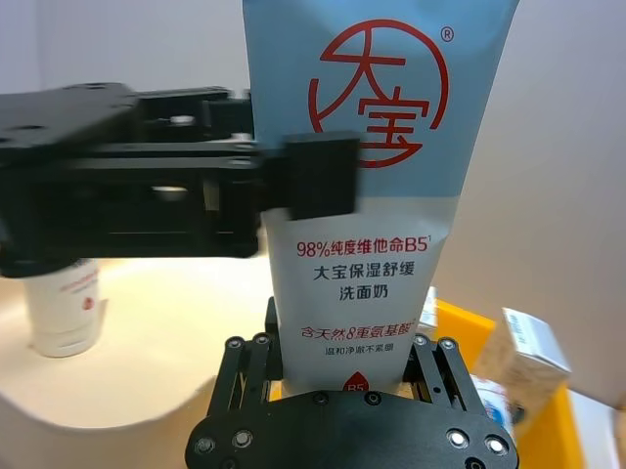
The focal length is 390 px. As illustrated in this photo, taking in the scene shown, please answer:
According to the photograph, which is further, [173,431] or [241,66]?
[241,66]

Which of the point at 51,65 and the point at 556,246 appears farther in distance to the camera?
the point at 51,65

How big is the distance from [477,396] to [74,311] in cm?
29.6

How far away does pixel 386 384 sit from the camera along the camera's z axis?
14.0cm

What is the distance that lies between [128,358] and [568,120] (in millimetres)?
438

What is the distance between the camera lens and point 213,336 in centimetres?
36.9

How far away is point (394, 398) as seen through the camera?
120 millimetres

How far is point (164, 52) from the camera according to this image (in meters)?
0.511

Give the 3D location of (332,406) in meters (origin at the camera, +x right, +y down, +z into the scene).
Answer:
(0.005, 0.053, 0.117)

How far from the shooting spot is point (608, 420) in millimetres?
369

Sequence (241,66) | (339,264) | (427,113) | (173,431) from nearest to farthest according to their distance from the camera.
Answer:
(427,113)
(339,264)
(173,431)
(241,66)

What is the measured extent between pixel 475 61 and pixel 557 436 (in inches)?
10.50

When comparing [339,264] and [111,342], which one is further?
[111,342]

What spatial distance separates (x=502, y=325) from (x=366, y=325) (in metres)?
0.227

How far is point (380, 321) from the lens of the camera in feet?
0.398

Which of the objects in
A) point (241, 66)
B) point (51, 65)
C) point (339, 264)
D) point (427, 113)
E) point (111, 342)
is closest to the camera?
point (427, 113)

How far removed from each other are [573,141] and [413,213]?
0.326m

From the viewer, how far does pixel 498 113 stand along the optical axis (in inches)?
14.22

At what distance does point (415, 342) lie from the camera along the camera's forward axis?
0.149 meters

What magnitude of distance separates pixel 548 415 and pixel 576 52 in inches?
11.59

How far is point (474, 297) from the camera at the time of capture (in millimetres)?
420

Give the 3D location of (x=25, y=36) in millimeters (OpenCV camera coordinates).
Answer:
(-468, -322, 618)

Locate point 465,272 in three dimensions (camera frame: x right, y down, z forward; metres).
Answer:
(0.163, 0.041, 0.417)
